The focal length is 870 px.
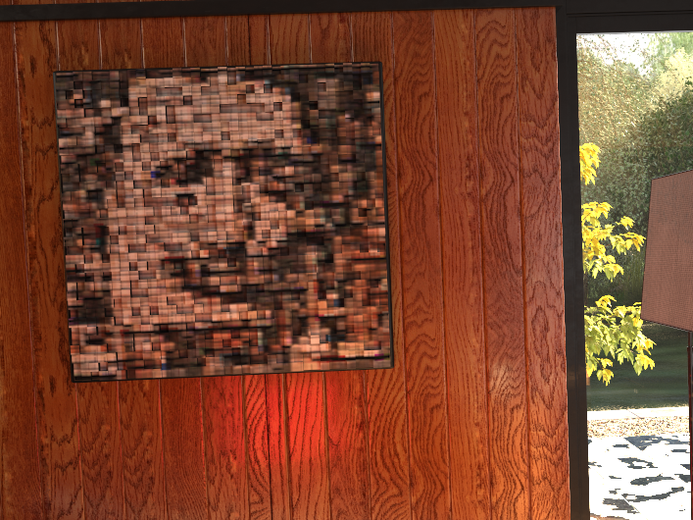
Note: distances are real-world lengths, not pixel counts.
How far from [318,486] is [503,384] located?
622 mm

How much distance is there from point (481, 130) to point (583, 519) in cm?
122

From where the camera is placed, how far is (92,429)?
100 inches

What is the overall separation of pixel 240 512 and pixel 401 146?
45.9 inches

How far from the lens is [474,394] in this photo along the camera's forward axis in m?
2.53

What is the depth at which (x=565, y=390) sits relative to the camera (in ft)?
8.28

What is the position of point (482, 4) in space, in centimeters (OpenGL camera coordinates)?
(39, 73, -250)

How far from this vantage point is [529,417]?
253cm

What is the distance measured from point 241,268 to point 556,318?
92 centimetres

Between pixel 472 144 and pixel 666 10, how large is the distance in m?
0.72

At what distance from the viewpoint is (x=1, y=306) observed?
2545 millimetres

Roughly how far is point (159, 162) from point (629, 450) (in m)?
1.64

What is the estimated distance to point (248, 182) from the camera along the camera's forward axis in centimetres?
246

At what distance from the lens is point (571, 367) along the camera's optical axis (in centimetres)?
259

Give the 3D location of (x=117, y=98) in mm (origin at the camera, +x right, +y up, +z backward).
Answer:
(-632, 445, -2468)

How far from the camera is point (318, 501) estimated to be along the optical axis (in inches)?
100

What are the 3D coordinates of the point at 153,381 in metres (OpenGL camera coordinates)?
(-0.56, -0.35, -2.54)

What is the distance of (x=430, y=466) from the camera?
253cm
